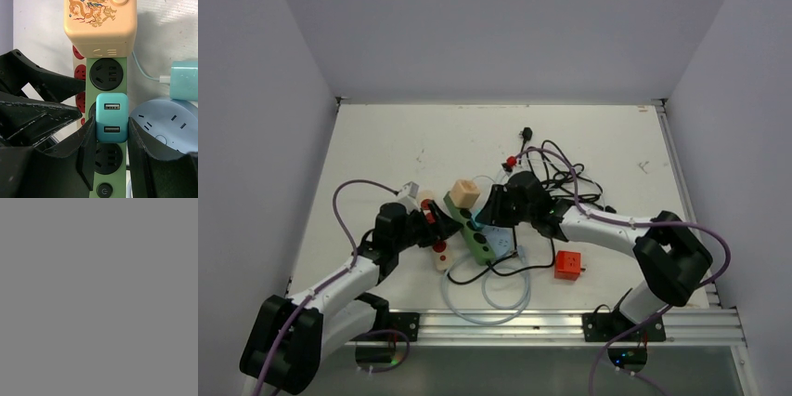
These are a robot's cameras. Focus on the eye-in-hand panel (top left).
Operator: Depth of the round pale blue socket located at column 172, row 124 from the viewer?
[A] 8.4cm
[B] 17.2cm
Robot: B
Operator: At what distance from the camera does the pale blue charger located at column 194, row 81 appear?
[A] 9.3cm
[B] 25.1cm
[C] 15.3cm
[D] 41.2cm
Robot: C
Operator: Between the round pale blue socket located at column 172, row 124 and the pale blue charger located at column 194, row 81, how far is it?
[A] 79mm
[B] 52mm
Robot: B
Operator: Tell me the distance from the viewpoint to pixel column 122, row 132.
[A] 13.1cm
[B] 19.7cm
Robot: A
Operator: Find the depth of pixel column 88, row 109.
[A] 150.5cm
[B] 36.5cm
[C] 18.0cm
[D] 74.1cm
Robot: C
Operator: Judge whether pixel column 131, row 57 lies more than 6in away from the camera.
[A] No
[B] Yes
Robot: B
